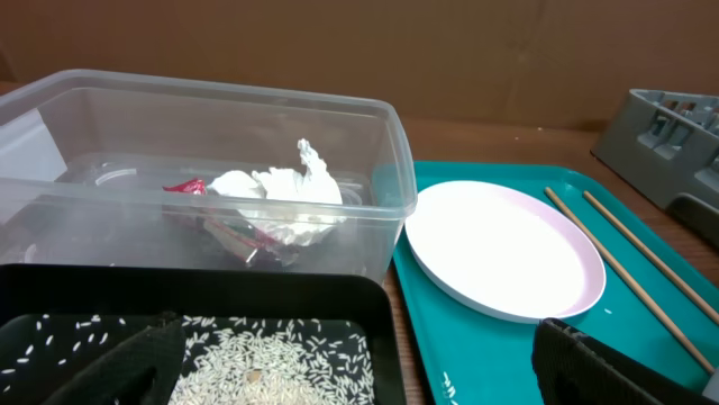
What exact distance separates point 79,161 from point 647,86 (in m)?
0.823

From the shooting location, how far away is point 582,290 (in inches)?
12.53

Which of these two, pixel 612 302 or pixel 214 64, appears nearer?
pixel 612 302

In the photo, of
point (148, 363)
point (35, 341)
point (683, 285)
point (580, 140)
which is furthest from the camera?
point (580, 140)

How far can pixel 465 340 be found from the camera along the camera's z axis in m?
0.278

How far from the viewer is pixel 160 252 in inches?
9.75

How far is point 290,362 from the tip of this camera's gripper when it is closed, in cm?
17.2

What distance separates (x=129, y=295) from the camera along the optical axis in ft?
0.816

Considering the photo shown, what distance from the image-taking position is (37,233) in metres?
0.232

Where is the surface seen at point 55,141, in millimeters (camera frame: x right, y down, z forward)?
(-272, -56, 322)

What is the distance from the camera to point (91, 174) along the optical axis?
14.32 inches

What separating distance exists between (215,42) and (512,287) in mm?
514

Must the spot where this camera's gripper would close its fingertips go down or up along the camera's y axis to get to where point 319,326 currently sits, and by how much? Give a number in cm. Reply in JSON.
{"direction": "down", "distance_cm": 5.7}

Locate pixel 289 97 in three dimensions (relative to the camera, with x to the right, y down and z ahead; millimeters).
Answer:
(-69, -104, 355)

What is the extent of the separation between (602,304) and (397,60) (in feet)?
1.394

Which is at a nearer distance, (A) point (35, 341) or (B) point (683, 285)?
(A) point (35, 341)

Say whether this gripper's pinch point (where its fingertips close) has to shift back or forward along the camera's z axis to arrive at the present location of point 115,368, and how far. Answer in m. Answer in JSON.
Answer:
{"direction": "back", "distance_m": 0.026}

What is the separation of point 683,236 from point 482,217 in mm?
255

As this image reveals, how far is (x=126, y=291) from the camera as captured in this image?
0.247 meters

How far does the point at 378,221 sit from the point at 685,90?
70.9cm

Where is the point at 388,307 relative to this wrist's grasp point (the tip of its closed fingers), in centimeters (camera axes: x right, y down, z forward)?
(2.0, 3.6, 15.0)

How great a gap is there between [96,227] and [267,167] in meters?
0.191

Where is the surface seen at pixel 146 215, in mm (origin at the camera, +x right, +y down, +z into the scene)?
(-132, 7, 223)

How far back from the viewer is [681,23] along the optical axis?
1.828 feet

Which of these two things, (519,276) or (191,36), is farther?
(191,36)

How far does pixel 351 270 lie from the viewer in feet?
0.864

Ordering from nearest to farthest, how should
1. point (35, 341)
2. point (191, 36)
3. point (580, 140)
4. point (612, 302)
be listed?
1. point (35, 341)
2. point (612, 302)
3. point (191, 36)
4. point (580, 140)
